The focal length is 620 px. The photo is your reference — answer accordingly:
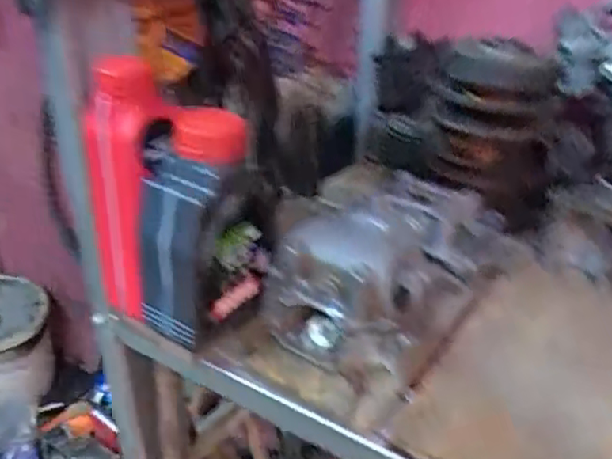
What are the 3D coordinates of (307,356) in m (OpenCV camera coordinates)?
(0.001, 0.107, 0.519)

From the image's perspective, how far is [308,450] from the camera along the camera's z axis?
0.97 m

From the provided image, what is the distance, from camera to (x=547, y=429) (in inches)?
17.84

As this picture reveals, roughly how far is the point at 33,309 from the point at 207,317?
1.41 metres

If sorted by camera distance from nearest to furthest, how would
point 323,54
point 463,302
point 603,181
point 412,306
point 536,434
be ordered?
1. point 536,434
2. point 412,306
3. point 463,302
4. point 603,181
5. point 323,54

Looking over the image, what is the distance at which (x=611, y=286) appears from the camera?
627 mm

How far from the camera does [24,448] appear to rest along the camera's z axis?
5.213ft

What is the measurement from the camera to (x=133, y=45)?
57.1cm

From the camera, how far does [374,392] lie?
500mm

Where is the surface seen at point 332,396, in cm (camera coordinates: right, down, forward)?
(2.2, 13.6, 49.9)

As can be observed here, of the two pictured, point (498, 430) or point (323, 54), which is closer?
point (498, 430)

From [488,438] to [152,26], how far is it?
440mm

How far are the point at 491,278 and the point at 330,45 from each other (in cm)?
45.9

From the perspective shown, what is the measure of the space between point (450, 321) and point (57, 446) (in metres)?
1.36

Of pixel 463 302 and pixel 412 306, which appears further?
pixel 463 302

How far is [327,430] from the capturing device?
1.586 feet

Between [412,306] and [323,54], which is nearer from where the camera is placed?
[412,306]

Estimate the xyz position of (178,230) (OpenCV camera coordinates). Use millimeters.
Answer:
(-100, 1, 483)

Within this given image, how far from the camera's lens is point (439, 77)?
0.78m

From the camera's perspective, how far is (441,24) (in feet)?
3.19

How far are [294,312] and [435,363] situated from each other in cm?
12.6

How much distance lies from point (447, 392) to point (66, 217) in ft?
1.47

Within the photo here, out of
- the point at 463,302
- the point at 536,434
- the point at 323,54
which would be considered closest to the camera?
the point at 536,434
